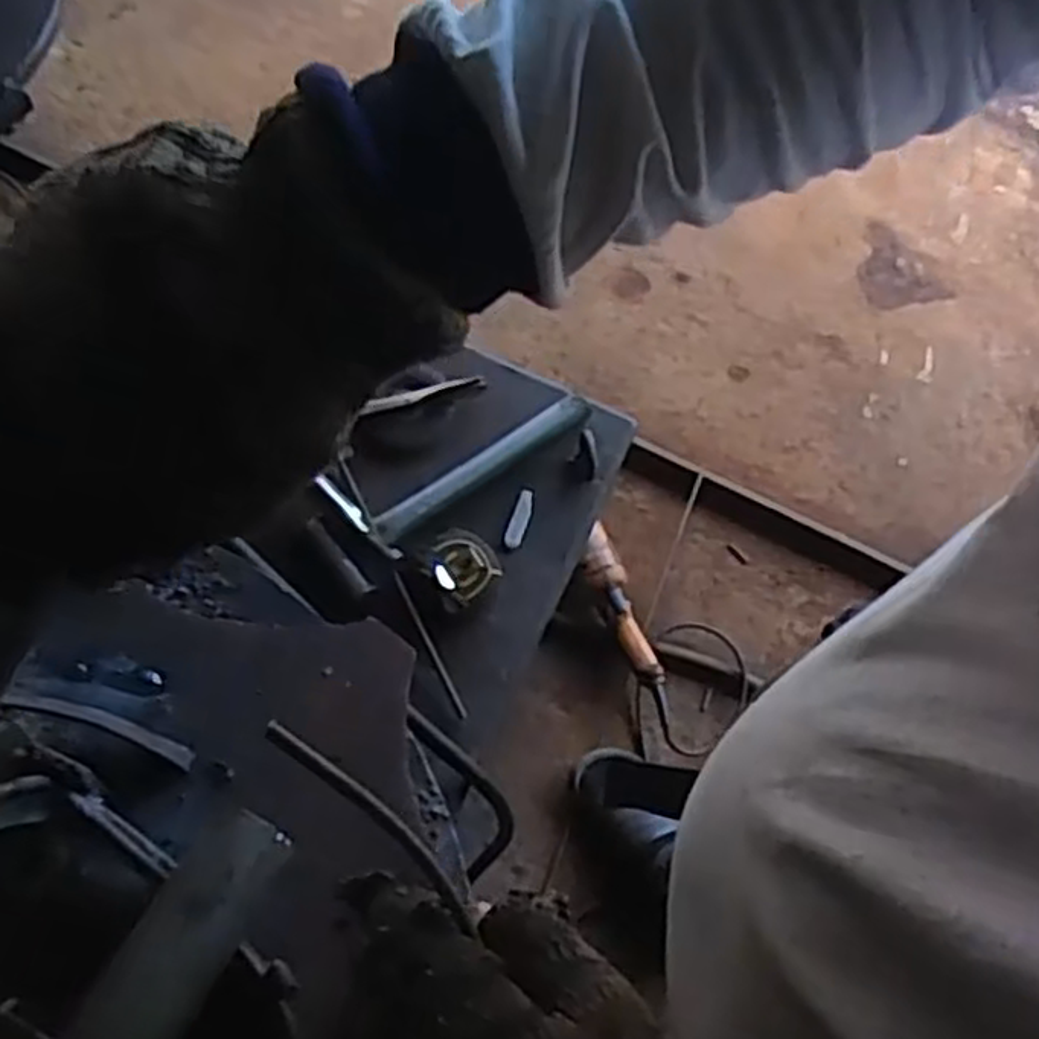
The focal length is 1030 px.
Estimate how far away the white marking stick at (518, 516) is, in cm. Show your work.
Edge pixels: (531, 490), (508, 551)
Physical size ~ 5.0 cm
Size in pixels = sqrt((531 - 508)**2 + (551 - 490)**2) = 65 px
Distance from the camera = focal length * physical size / size in pixels = 1030 * 5.0 / 65 = 79.2 cm
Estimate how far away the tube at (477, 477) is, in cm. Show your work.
Edge pixels: (377, 536), (585, 403)
Physical size ~ 18.8 cm
Size in pixels = sqrt((585 - 377)**2 + (536 - 403)**2) = 247 px
Distance from the camera = focal length * physical size / size in pixels = 1030 * 18.8 / 247 = 78.4 cm
